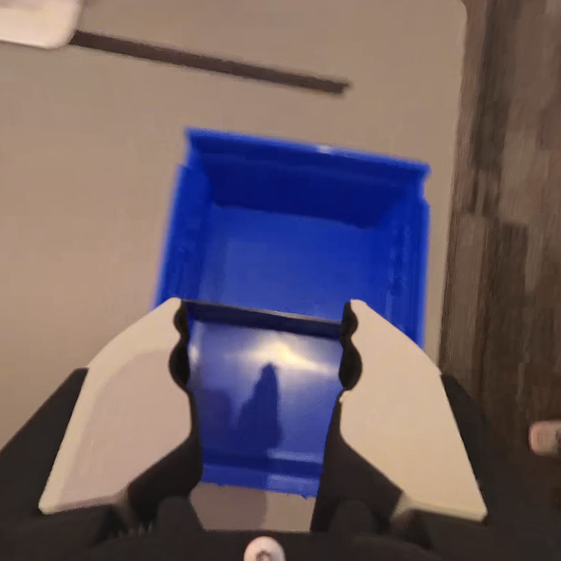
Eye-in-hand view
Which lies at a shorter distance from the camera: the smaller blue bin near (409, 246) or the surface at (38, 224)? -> smaller blue bin near (409, 246)
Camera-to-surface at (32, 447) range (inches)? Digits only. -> 2.5
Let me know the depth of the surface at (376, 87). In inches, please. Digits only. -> 18.2
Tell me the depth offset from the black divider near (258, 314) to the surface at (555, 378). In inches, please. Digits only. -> 32.6
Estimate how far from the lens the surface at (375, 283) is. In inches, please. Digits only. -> 14.5
